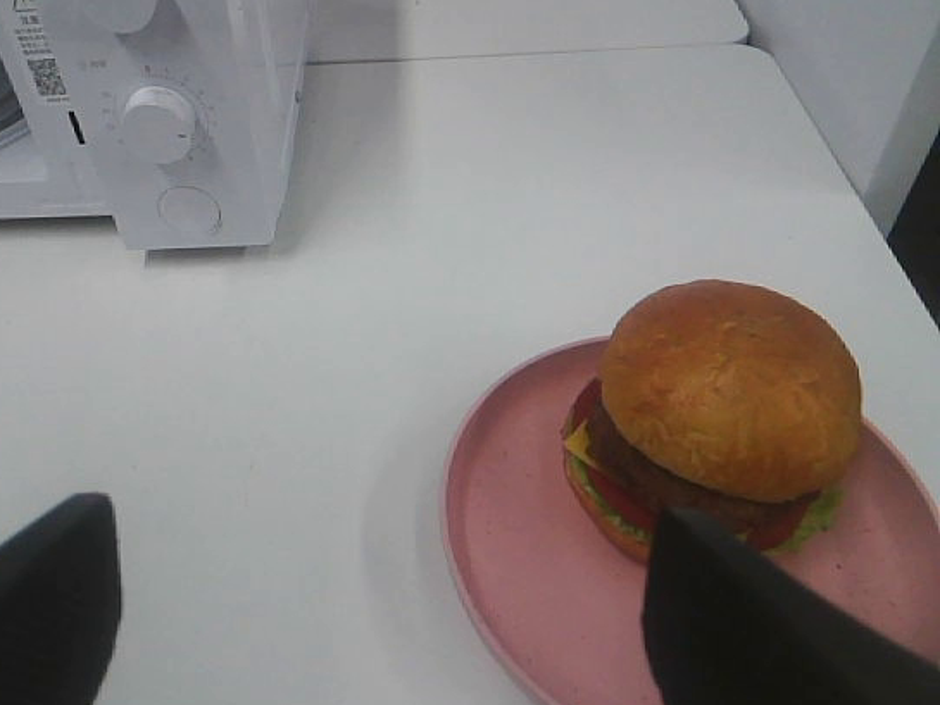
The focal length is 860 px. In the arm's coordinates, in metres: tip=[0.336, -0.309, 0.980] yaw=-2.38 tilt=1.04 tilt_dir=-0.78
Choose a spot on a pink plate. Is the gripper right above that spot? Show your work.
Pink plate: at (526, 559)
Going straight down, the gripper lands: below the image
Error right in the image: about 0.053 m
Error up in the image: about 0.106 m
Image right, in the arm's axes = (cos(yaw), sin(yaw)) = (cos(-2.38), sin(-2.38)) = (-0.724, -0.690)
Image up, in the arm's axes = (-sin(yaw), cos(yaw)) = (0.690, -0.724)
Move = error right * image right + error up * image up = 0.053 * (-0.724, -0.690) + 0.106 * (0.690, -0.724) = (0.035, -0.113) m
Goal = tip + move = (0.336, -0.309) + (0.035, -0.113) = (0.371, -0.422) m
Distance to move = sqrt(0.035^2 + (-0.113)^2) = 0.118 m
Lined up (within 0.02 m)? 0.118 >= 0.02, so no
